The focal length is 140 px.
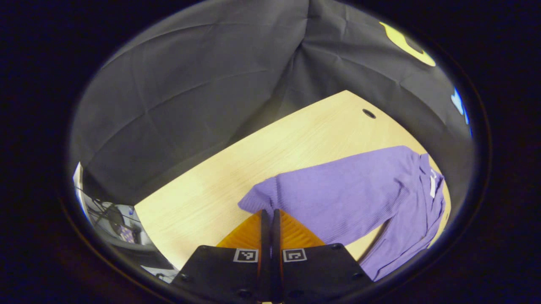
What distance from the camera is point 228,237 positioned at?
0.080 metres

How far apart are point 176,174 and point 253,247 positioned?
3.148 feet

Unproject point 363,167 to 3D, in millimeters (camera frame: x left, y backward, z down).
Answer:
(-170, -205, 26)

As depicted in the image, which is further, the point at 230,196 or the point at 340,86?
the point at 340,86

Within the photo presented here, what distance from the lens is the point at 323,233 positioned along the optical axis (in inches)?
5.07

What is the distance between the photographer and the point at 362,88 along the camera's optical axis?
50.6cm

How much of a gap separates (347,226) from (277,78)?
36.93 inches

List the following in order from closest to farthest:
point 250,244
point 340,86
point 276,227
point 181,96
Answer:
point 250,244 → point 276,227 → point 181,96 → point 340,86

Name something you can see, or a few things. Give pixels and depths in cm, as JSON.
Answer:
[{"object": "table", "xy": [211, 190], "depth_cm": 17.5}]

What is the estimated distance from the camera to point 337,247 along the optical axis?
5.8 cm

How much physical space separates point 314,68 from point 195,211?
95.2 centimetres

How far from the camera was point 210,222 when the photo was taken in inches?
5.61

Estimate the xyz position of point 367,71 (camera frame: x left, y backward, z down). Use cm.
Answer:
(-49.1, -41.9, -48.0)

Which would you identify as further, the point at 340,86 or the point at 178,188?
the point at 340,86

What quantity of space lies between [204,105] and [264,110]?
17.70 inches

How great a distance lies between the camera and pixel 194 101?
559mm

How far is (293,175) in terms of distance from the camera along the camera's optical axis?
19.2cm

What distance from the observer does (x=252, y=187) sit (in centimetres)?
17.9
